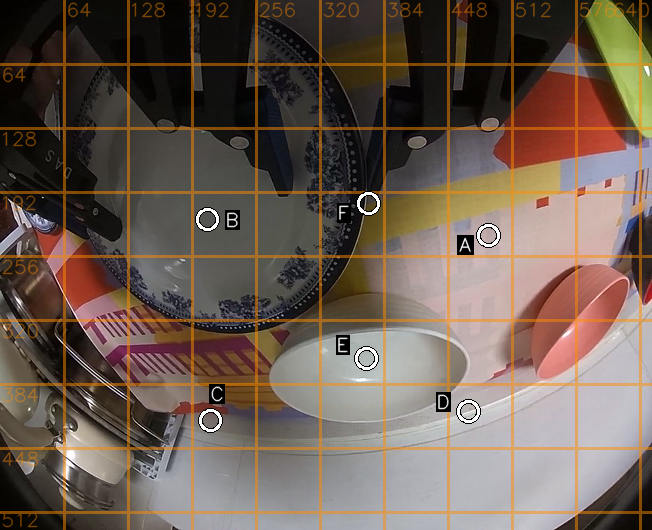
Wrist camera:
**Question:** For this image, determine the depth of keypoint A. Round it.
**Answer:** 13 centimeters

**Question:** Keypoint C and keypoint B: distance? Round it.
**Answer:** 33 centimeters

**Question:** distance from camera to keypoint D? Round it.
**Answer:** 20 centimeters

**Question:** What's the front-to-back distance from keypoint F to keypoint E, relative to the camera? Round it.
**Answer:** 5 centimeters

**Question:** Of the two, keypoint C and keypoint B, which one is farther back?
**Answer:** Keypoint C

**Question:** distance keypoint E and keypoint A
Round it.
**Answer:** 12 centimeters

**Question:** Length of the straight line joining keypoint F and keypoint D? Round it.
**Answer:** 24 centimeters

